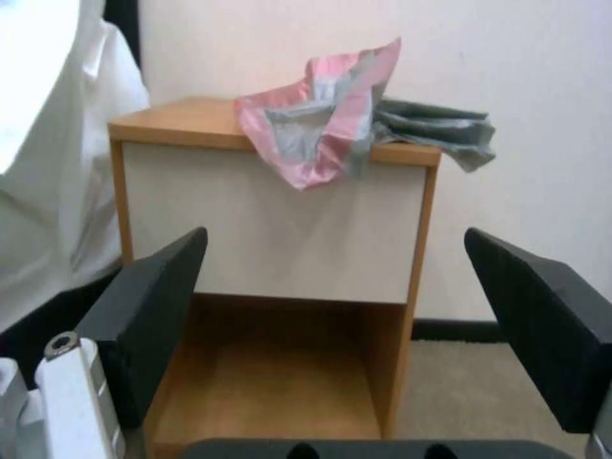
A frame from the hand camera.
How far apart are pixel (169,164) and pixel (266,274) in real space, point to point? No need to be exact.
15 cm
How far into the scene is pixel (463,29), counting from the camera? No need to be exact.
62 cm
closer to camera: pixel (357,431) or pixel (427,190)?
Pixel (427,190)
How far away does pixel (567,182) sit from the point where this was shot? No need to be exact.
69 cm
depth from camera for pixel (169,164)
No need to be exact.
36 cm
